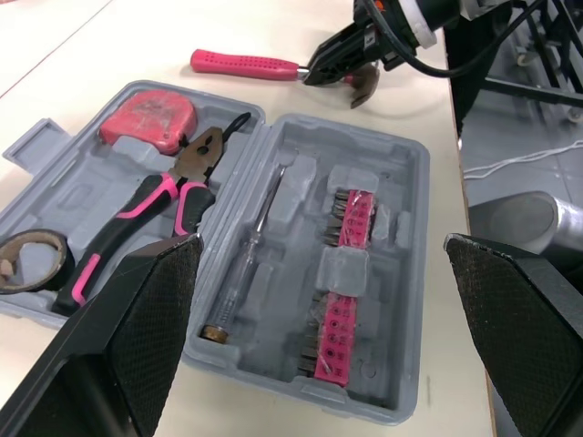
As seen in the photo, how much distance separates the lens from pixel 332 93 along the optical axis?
1.130 feet

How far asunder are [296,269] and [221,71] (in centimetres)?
22.6

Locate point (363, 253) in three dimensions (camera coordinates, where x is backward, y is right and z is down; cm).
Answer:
(-22.0, 3.9, 2.2)

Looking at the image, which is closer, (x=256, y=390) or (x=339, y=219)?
(x=256, y=390)

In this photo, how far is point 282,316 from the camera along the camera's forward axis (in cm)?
19.9

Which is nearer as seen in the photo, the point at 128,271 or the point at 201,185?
the point at 128,271

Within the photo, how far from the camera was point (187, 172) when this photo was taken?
248mm

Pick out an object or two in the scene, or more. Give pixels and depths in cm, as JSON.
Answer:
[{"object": "screwdriver", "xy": [254, 236], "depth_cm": 22.6}]

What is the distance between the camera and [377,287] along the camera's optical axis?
0.706 feet

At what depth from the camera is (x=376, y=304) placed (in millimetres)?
209

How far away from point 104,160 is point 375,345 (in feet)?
0.722

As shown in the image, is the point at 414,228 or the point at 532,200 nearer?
the point at 414,228

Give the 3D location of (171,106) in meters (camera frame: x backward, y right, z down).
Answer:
(-0.279, -0.099, -0.087)

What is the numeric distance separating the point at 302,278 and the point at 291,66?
0.223 metres

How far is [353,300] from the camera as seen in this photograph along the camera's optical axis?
0.665 feet

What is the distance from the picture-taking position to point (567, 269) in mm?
343

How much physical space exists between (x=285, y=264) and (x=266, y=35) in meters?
0.299

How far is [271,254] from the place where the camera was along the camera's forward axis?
222 mm
